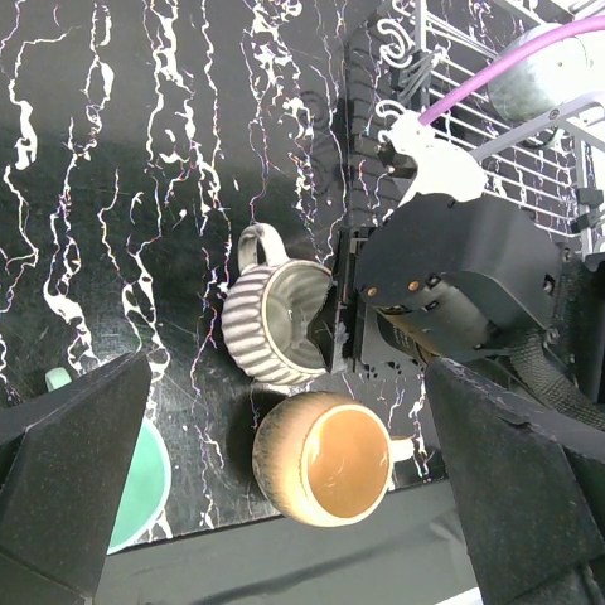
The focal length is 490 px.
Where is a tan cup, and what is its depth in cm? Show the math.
Pixel: (324, 453)
Endpoints: (264, 418), (380, 499)
Apparent span = sqrt((380 - 264)**2 + (499 - 418)**2) = 141 px
Actual span ~ 10.7 cm
Distance = focal length * actual span / apparent span = 490 * 10.7 / 141 = 37.2 cm
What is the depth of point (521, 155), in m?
0.687
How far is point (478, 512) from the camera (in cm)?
11.2
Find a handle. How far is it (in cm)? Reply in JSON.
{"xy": [257, 233], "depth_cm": 37.4}
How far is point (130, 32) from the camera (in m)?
0.409
